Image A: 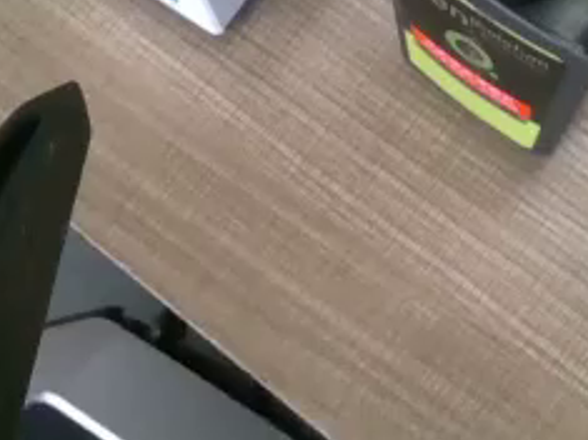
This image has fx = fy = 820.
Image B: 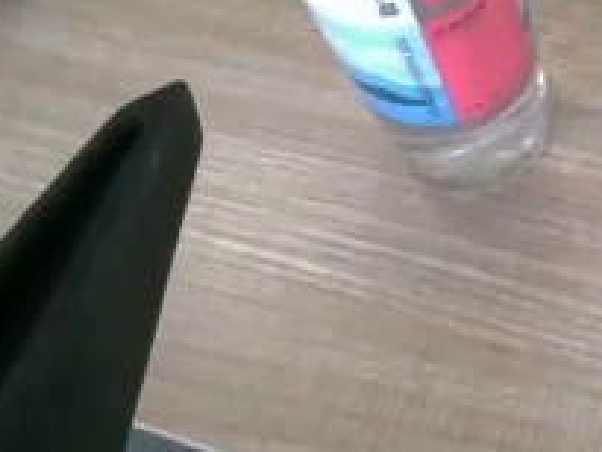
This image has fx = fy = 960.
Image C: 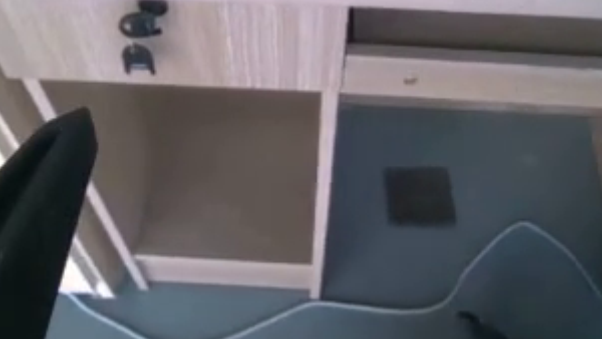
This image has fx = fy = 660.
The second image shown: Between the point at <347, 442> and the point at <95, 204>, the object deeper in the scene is the point at <347, 442>.
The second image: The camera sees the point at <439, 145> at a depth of 29.3 centimeters.
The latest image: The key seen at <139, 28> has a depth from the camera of 44.5 centimeters.
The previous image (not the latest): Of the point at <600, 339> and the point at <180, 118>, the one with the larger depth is the point at <600, 339>.
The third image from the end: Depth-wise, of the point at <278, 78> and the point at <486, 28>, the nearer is the point at <486, 28>.
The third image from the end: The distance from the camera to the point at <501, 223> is 27.3 centimeters.
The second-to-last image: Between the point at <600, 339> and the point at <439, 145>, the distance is 7.9 centimeters.
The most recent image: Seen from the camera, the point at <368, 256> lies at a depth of 102.1 centimeters.
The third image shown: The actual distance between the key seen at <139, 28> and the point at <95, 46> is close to 6.4 centimeters.
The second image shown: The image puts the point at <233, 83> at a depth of 37.8 centimeters.
